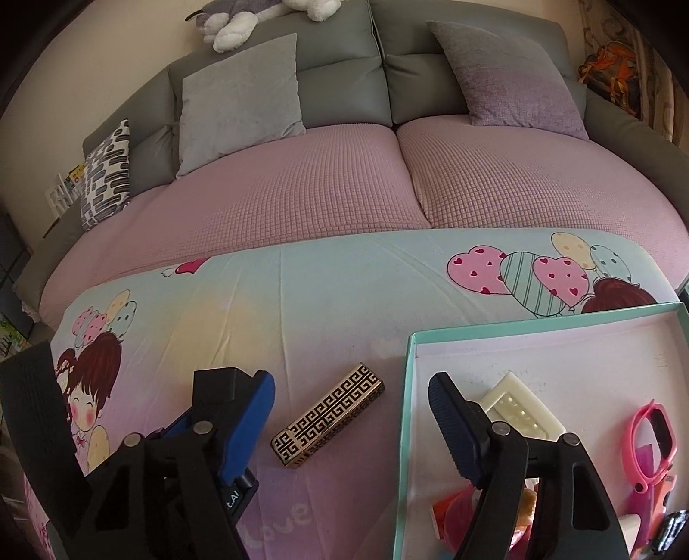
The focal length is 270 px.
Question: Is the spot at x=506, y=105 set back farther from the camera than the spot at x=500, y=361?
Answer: yep

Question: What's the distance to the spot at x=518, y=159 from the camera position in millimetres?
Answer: roughly 329mm

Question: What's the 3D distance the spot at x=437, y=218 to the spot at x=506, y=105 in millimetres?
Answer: roughly 455mm

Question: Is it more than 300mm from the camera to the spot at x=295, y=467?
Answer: nope

